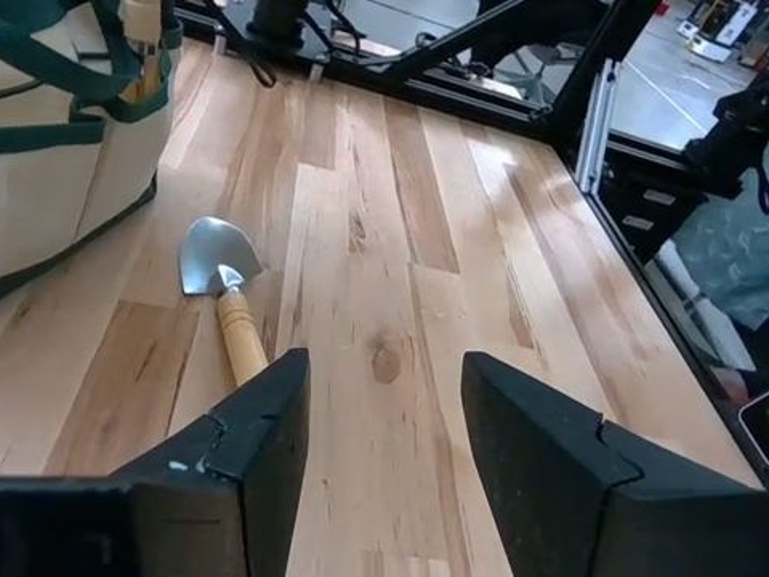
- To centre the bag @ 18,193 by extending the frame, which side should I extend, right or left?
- left
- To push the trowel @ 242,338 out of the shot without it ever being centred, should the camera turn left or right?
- right
